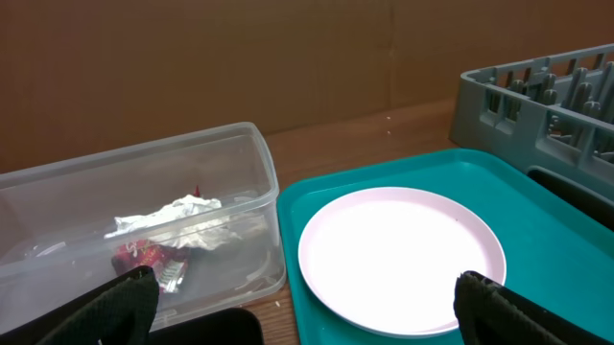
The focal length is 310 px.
axial distance tip to the pink plate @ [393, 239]: 19 cm
lateral correction for the pink plate: right
